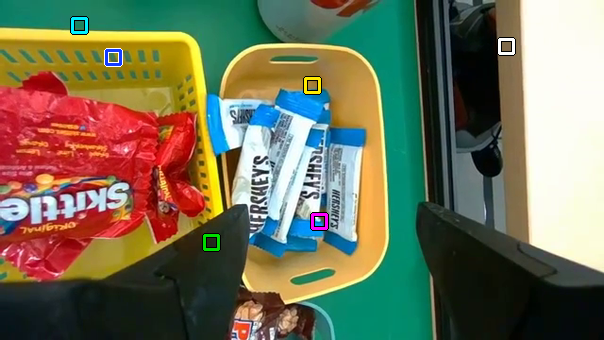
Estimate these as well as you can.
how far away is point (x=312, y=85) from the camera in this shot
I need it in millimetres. Close to 236 mm.
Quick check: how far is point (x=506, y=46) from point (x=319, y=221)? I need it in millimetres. Roughly 299 mm in a straight line.
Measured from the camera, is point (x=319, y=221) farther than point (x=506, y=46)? no
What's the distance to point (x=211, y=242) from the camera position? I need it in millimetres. 76 mm from the camera.
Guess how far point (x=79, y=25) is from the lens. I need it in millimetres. It's about 185 mm away.
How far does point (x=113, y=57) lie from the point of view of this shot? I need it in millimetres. 158 mm, roughly.
